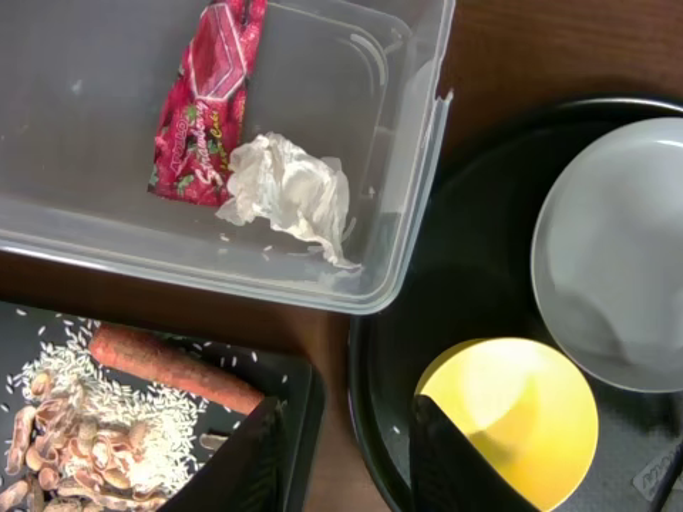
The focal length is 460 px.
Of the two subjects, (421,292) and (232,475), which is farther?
(421,292)

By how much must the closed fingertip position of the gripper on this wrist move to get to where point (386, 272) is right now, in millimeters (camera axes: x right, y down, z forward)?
(21, -26, 128)

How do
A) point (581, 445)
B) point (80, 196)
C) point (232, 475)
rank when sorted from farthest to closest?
point (80, 196)
point (581, 445)
point (232, 475)

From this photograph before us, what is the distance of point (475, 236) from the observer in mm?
323

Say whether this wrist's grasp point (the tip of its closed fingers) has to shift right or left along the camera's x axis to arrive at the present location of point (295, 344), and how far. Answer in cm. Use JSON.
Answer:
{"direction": "left", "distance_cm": 3.3}

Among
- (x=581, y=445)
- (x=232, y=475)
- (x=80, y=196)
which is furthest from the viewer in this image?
(x=80, y=196)

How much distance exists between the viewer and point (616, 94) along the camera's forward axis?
30.3 cm

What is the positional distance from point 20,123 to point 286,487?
1.004ft

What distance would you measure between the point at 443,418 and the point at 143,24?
325 mm

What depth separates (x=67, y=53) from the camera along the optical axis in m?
0.305

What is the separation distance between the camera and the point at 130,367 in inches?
11.52

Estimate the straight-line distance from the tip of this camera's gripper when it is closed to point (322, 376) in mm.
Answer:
238

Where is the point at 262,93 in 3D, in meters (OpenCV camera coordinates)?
(-0.053, -0.109, 0.311)

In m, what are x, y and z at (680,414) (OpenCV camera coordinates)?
(0.253, 0.118, 0.335)

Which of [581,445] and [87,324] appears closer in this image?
[581,445]

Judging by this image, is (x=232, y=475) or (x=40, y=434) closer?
(x=232, y=475)

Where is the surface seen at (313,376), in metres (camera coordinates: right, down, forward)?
(-0.019, 0.085, 0.325)

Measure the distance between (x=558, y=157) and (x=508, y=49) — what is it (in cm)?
8.3

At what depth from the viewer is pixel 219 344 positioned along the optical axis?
32.0 cm

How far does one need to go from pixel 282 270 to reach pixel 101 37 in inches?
7.66

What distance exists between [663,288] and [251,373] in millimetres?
302

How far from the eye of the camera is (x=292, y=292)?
225 millimetres

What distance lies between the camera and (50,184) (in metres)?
0.310

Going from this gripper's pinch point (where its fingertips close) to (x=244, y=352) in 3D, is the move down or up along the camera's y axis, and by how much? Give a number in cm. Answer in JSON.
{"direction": "down", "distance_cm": 3.3}

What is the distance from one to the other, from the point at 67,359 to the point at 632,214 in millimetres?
406

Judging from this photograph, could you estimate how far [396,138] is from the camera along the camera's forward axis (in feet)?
1.033

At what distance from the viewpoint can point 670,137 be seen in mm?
314
